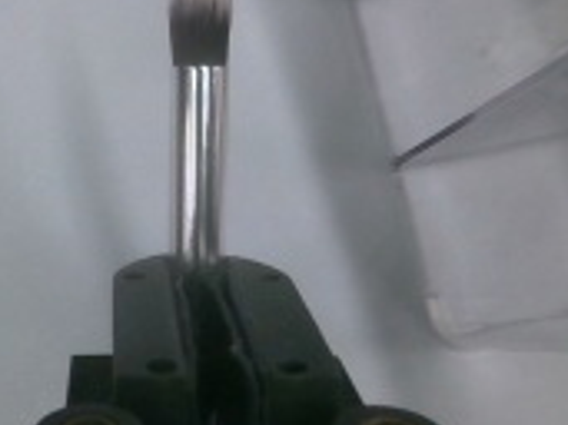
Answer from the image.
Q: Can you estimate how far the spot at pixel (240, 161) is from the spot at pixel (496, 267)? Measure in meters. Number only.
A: 0.060
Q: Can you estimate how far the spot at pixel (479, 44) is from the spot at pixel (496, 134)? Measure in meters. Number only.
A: 0.021
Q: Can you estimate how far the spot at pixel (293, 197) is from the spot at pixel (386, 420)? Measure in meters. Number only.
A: 0.095
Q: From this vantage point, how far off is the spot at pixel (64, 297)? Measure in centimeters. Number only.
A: 14.8
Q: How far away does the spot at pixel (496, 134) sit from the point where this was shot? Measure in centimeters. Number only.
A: 17.2
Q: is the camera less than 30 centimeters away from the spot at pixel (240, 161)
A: Yep
